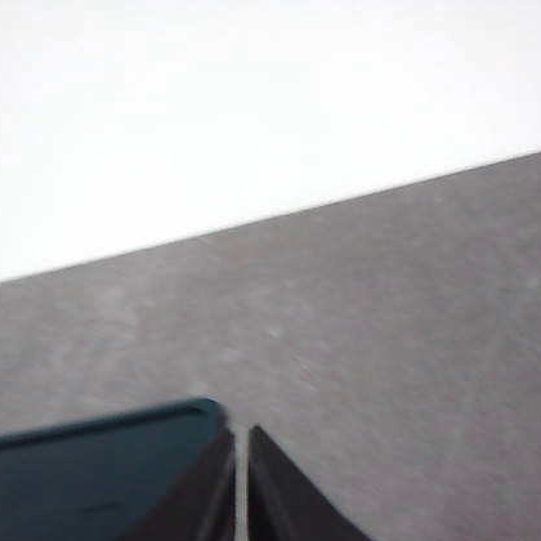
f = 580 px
- sideways alignment to the dark flat tray @ column 35, row 515: Left 5.2 inches
- the dark flat tray @ column 35, row 515 vertical displacement from fingertip boresight, wrist camera: Down 7.5 inches
- gripper advance to level with the dark flat tray @ column 35, row 515: 7.9 inches
